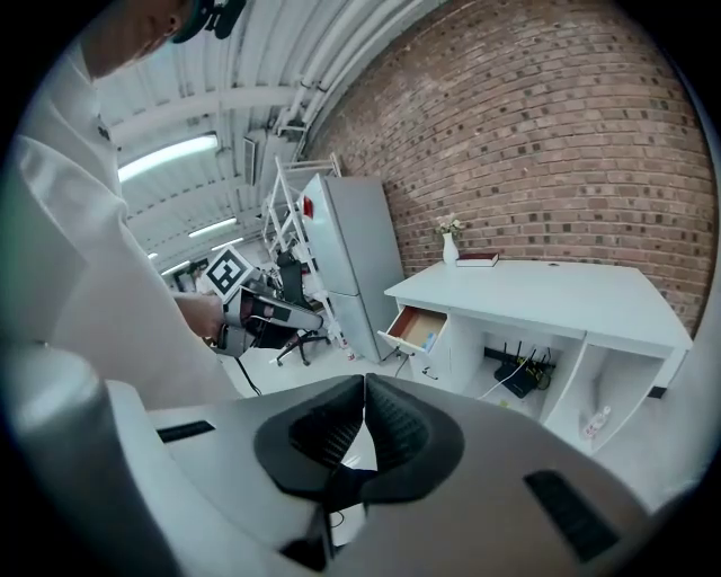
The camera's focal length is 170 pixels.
1. Pixel (x=500, y=328) is how far from the camera? Round it.
0.9m, roughly.
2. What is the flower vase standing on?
The vase is standing on the white desk.
3. Estimate depth: the drawer seen at (x=418, y=327). Round it.
Around 1.0m.
4. Pixel (x=399, y=138): less than 0.52m from camera? Yes or no?
no
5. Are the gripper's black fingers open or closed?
Closed, with the tips together.
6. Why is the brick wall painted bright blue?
It isn't blue; the bricks are reddish-brown.
